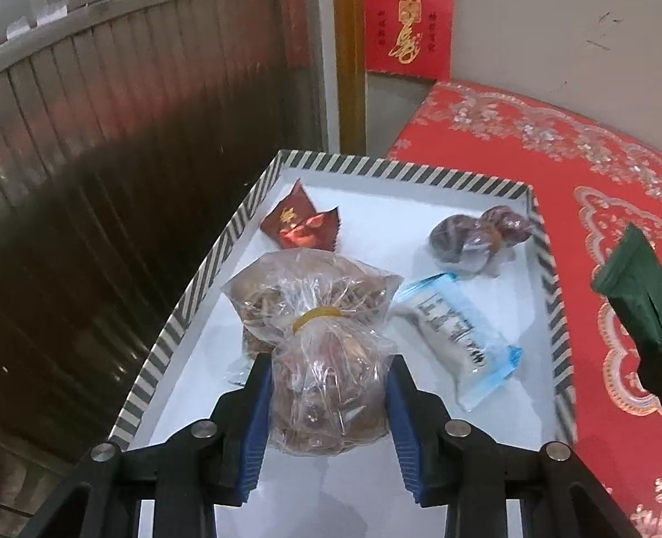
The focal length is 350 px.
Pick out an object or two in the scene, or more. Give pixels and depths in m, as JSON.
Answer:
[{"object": "blue-white packet", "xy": [460, 337], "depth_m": 0.177}, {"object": "red wrapper", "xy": [302, 227], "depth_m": 0.234}]

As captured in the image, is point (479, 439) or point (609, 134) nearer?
point (479, 439)

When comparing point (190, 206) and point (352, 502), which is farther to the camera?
point (190, 206)

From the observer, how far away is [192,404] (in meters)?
0.179

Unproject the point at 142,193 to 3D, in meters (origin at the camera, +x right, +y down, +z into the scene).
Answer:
(-0.202, -0.081, 0.326)

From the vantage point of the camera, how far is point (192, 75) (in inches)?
12.94

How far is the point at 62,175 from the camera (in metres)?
0.228

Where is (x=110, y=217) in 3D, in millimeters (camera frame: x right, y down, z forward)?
(-220, -52, 294)

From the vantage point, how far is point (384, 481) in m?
0.150

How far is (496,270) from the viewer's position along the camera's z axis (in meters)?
0.231

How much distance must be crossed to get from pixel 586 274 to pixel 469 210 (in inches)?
4.73

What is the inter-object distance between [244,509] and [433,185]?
27.0cm

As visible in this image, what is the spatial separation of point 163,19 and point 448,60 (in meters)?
0.499

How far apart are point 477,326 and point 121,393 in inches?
15.75

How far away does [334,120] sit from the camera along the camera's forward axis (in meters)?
0.657

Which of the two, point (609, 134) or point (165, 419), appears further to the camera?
point (609, 134)

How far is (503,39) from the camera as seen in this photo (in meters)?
0.478

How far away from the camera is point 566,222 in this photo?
281mm
